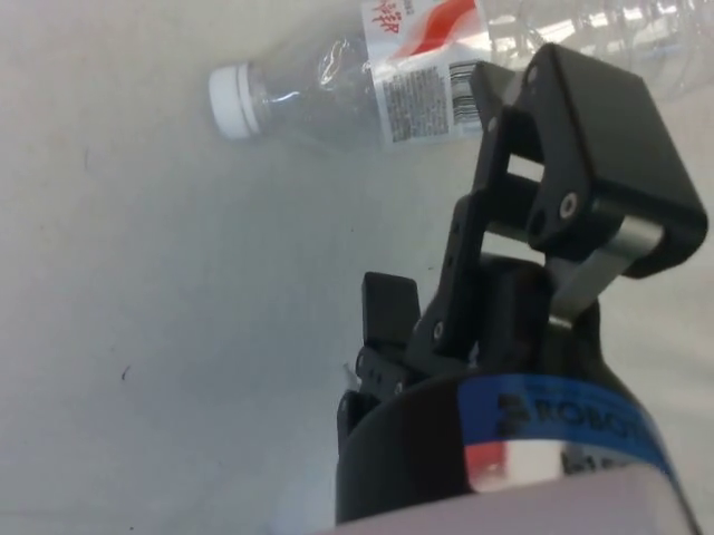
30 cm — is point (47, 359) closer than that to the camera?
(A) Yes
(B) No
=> B
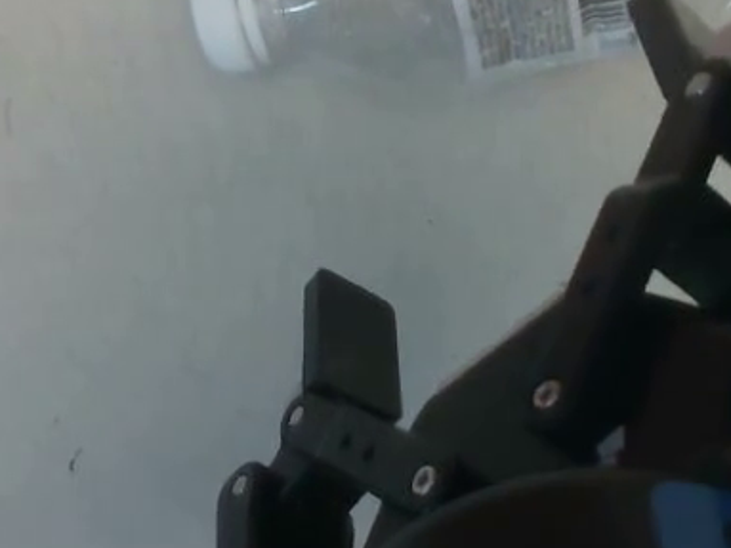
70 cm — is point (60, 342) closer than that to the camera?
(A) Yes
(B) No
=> A
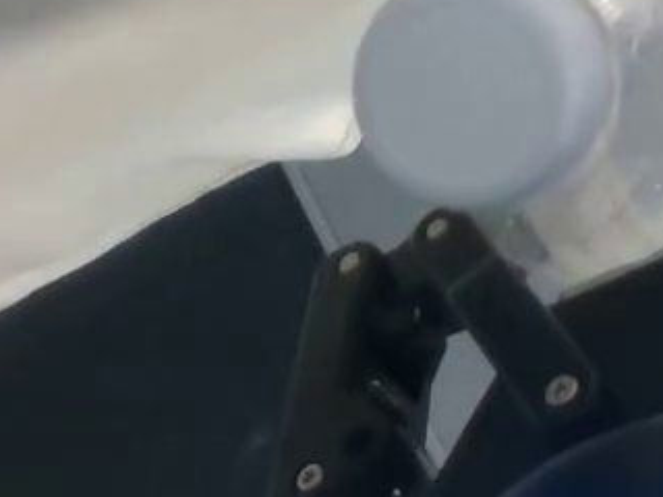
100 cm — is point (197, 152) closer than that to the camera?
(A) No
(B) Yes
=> B
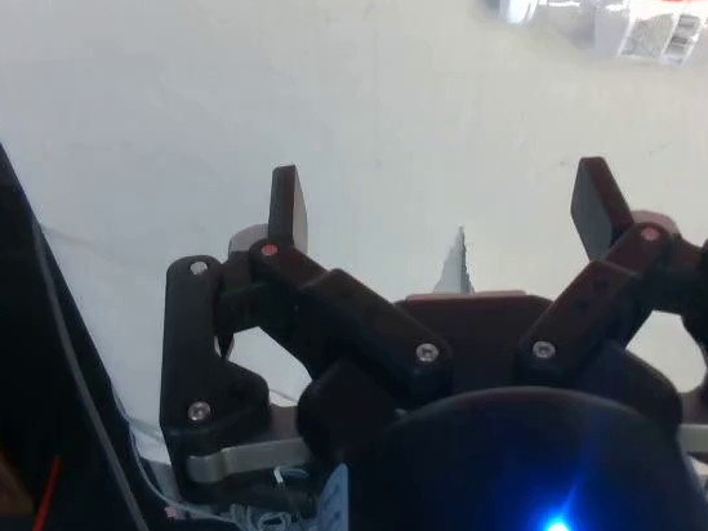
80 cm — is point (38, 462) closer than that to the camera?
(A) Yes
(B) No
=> B
